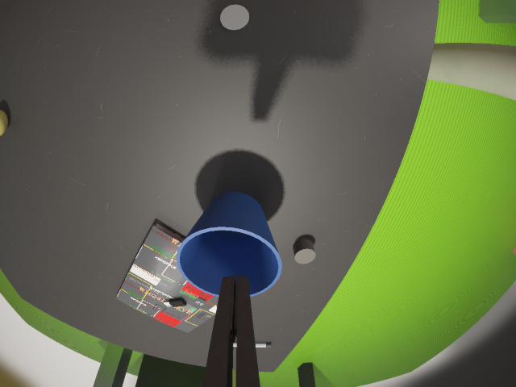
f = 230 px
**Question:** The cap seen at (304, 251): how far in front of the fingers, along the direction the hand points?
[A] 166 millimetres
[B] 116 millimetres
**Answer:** B

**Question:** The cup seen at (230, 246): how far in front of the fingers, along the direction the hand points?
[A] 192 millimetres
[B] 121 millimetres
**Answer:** B

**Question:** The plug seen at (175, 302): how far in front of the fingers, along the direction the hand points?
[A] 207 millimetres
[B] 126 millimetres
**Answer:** B

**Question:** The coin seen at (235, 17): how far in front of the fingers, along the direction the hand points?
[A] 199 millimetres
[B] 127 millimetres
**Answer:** B

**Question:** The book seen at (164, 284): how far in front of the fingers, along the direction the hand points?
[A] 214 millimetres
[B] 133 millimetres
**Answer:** B

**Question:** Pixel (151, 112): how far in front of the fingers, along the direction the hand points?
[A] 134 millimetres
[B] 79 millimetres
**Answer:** A

